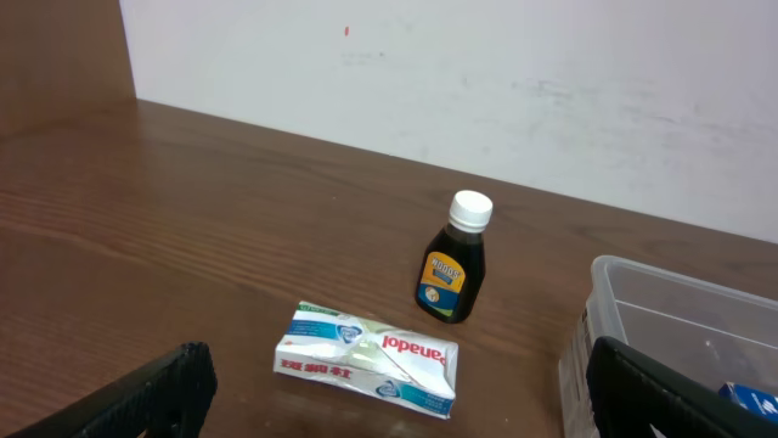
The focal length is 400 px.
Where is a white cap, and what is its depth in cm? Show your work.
Pixel: (468, 214)
Edge pixels: (451, 205), (489, 218)
Span in pixels = sqrt((489 - 451)^2 + (218 - 205)^2) = 40 px
Actual span ≈ 3.0 cm
Distance = focal length * actual span / span in pixels = 400 * 3.0 / 40 = 30.0 cm
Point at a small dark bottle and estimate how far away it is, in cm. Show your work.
Pixel: (452, 274)
Edge pixels: (427, 248), (483, 263)
Span in pixels = sqrt((483 - 427)^2 + (263 - 248)^2) = 58 px
Actual span ≈ 4.6 cm
Distance = focal length * actual span / span in pixels = 400 * 4.6 / 58 = 31.7 cm
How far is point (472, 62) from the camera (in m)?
0.536
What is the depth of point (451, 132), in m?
0.589
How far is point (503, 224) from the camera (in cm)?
50.0
